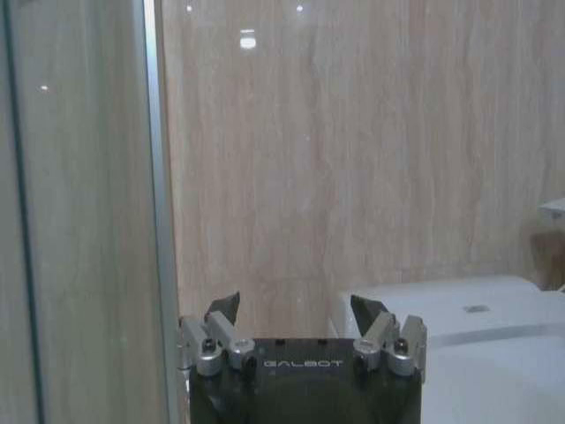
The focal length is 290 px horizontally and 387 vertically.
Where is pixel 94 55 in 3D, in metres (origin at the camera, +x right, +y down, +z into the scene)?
(-0.429, -0.273, 0.645)

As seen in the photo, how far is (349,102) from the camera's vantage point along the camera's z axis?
27.48 inches

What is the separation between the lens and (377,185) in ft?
2.352

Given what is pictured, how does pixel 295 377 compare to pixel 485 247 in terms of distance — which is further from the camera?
pixel 485 247

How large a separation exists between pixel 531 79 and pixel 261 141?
2.323ft

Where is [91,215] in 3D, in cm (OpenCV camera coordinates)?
(-44.3, -0.3, 65.4)

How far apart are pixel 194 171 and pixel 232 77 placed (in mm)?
188

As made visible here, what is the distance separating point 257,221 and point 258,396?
1.906 feet

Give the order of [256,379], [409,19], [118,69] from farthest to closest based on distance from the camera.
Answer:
1. [409,19]
2. [118,69]
3. [256,379]

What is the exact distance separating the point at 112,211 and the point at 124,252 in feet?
0.243

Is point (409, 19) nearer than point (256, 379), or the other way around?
point (256, 379)

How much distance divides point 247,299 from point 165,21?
0.520 metres

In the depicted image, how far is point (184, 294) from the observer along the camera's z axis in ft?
2.269

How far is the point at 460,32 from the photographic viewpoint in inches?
28.10

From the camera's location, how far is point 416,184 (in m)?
0.726

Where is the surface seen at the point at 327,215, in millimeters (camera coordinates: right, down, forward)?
(103, -1, 709)

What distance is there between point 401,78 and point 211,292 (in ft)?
2.004

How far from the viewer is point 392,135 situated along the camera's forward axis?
0.713 m

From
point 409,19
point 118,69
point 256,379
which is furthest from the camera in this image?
point 409,19

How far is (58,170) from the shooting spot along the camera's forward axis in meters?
0.636

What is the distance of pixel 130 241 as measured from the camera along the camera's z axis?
66.1 centimetres

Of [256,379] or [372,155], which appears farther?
[372,155]

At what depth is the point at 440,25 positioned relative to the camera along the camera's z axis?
708mm
